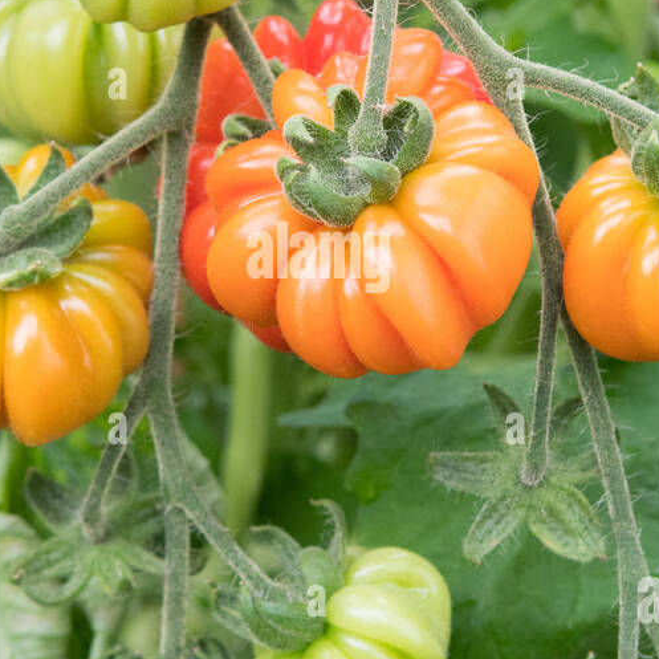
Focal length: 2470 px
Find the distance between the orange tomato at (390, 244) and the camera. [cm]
39.3 centimeters.
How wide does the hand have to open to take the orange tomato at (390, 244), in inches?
I'd estimate 2.3 inches.
